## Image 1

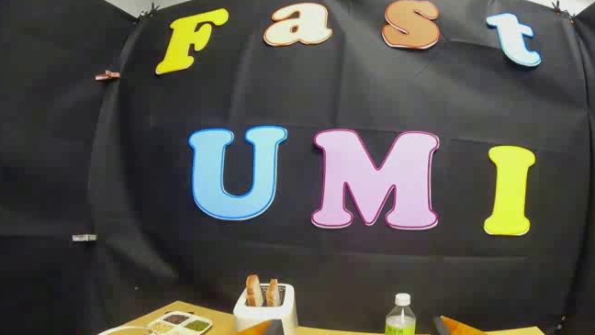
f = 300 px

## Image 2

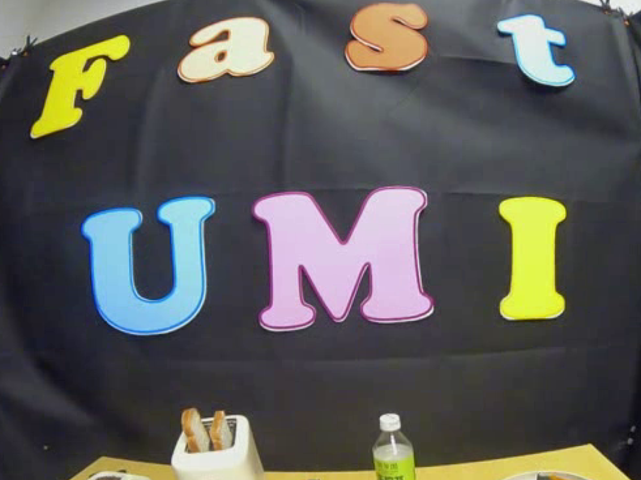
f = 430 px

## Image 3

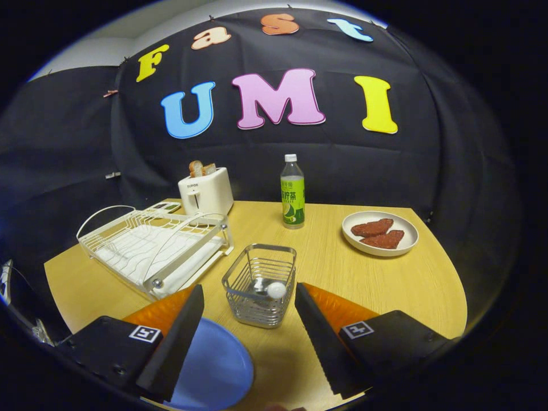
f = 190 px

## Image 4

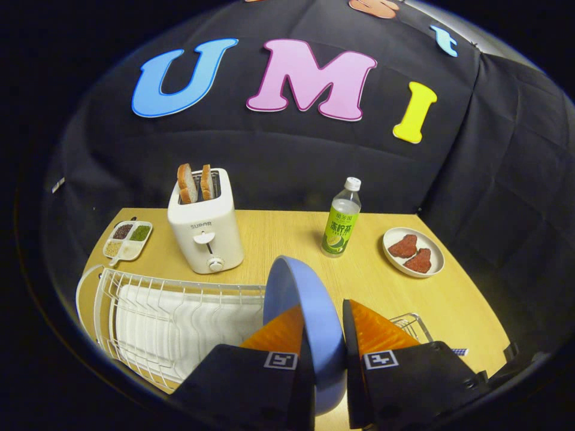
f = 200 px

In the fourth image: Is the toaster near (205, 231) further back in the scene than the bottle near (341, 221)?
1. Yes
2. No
2
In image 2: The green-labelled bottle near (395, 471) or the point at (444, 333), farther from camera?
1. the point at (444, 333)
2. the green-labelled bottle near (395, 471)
1
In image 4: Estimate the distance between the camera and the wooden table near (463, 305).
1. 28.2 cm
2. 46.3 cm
1
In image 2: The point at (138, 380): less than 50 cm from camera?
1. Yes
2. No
2
